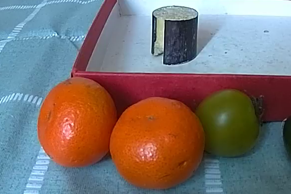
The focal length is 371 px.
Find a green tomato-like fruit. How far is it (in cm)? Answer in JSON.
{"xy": [229, 123], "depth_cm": 17.8}
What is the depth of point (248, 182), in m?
0.179
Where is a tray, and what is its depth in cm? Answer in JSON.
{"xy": [281, 96], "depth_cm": 20.8}
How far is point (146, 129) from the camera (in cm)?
15.7
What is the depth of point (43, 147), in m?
0.167
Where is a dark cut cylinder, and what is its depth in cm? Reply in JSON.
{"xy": [175, 35], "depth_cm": 25.9}
